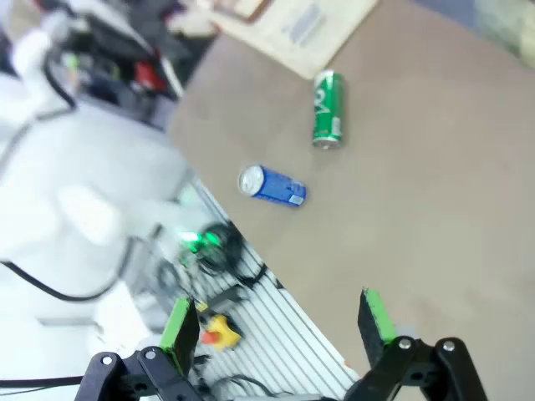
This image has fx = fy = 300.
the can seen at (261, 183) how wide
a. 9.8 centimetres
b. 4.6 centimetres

b

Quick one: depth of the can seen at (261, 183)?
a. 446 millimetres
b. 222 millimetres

a

